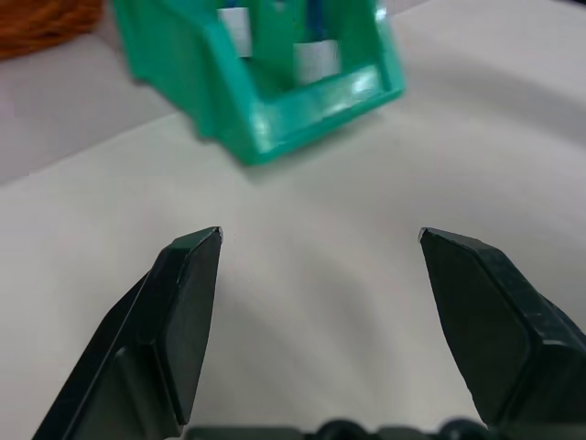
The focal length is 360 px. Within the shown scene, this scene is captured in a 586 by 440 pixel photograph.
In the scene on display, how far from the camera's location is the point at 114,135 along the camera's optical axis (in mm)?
221

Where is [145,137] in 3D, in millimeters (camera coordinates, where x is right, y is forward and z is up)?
(-91, 220, 51)

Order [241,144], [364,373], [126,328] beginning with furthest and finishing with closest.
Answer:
[241,144] > [364,373] > [126,328]

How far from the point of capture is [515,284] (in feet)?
0.226

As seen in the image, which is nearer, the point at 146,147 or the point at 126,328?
the point at 126,328

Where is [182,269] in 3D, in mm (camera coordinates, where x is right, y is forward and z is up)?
(-22, 73, -10)

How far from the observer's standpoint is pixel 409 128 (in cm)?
23.8

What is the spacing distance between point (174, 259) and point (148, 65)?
0.688 feet

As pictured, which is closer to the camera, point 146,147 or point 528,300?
point 528,300

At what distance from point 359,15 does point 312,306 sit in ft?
0.579

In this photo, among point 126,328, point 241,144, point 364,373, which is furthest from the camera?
point 241,144

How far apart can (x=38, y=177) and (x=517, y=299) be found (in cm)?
22.4

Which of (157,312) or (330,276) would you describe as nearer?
(157,312)

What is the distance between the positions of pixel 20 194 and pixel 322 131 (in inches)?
6.35

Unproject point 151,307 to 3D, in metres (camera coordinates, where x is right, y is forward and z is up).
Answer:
(-0.026, 0.065, -0.016)

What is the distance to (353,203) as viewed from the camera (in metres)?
0.193

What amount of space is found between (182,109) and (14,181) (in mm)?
103

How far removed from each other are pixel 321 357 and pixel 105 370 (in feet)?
0.313

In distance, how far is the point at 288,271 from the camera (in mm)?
163

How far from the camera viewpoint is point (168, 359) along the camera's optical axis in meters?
0.062

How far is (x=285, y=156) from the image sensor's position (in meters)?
0.211

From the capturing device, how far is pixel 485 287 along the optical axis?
0.072m

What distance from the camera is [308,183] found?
0.200 m
